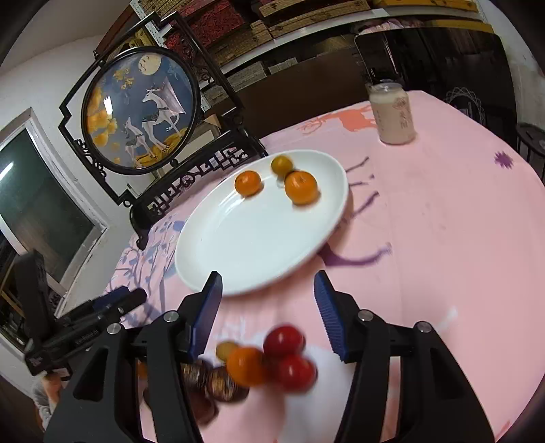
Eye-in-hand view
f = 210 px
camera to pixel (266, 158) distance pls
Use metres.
Close to 0.359 metres.
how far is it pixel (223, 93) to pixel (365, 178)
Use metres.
It comes to 1.117 metres.
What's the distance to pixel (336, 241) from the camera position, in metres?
Roughly 0.211 metres from the viewpoint.
